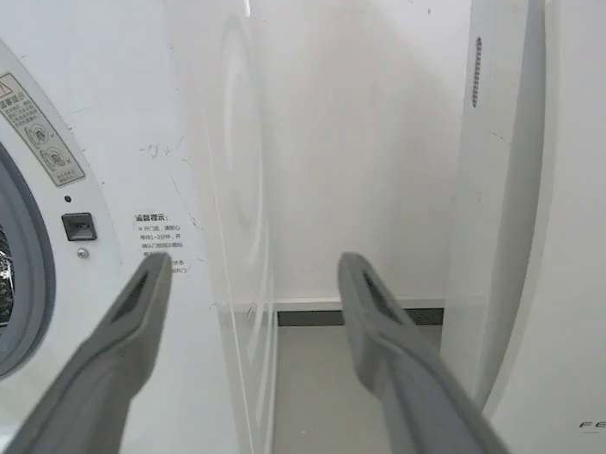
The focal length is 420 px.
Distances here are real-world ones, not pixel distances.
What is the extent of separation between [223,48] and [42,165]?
196 mm

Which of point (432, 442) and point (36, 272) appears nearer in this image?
point (432, 442)

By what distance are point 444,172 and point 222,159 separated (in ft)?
1.767

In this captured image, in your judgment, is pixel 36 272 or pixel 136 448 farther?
pixel 136 448

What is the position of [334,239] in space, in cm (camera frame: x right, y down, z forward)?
(6.0, 2.6, 85.0)

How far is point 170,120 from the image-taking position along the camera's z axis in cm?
24.9

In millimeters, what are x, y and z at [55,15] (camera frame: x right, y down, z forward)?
(-140, -121, 225)

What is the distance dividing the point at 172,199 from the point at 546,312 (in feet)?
1.417

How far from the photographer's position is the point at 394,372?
0.268 feet

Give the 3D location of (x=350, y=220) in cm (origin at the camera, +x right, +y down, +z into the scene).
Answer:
(8.8, -1.3, 83.1)

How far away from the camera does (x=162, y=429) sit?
357mm

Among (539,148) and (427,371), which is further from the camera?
(539,148)

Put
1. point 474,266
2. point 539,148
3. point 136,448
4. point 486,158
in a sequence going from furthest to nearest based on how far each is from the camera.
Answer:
1. point 474,266
2. point 486,158
3. point 539,148
4. point 136,448

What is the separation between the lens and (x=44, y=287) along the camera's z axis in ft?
1.045

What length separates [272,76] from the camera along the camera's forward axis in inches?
28.33

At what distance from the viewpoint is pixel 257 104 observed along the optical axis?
691 millimetres

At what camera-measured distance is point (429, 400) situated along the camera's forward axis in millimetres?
75

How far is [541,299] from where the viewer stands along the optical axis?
0.488 m

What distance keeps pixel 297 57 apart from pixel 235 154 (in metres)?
0.351

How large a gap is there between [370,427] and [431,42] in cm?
62.8

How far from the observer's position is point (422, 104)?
74.0 cm

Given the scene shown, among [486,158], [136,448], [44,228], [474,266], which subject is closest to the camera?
[44,228]

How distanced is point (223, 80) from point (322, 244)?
50.8 cm
